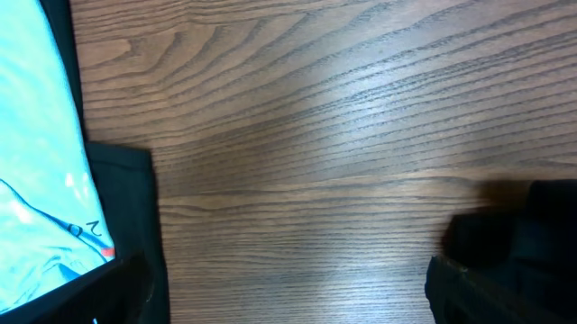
Prompt: So how far away from us is the spot at pixel column 240, row 15 in this picture?
A: 0.11 meters B: 0.21 meters
Response: B

Prompt: Give me the depth of the spot at pixel column 244, row 34.
A: 0.42 meters B: 0.21 meters
Response: B

Prompt: what is distance of the spot at pixel column 549, row 38 to the camera
A: 0.38 meters B: 0.19 meters
Response: B

Prompt: For the spot at pixel column 212, row 292 and the spot at pixel column 377, row 67, which is farther from the camera?
A: the spot at pixel column 212, row 292 B: the spot at pixel column 377, row 67
Response: A

Prompt: Could you estimate how far the spot at pixel column 403, row 82 is from the camera?
A: 0.20 meters B: 0.10 meters
Response: A

Prompt: I want to know how far the spot at pixel column 377, row 67 is from the spot at pixel column 403, row 82.
Response: 0.02 meters

